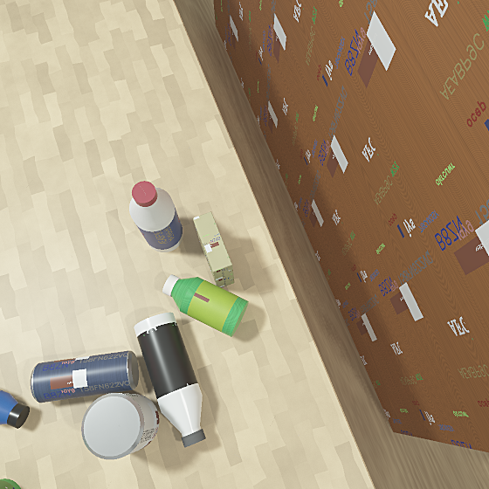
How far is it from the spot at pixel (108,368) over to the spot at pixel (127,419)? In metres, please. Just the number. 0.094
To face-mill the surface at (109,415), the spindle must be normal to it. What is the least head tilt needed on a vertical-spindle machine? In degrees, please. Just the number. 0
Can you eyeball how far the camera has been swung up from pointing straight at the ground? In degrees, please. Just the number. 18
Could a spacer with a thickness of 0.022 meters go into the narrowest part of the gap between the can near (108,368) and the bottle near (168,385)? nope
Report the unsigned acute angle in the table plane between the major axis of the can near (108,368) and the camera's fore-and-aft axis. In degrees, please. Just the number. 84
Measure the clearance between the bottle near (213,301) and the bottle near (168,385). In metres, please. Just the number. 0.009
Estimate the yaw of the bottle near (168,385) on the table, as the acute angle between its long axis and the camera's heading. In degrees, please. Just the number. 20
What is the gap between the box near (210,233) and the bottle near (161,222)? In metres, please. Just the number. 0.027
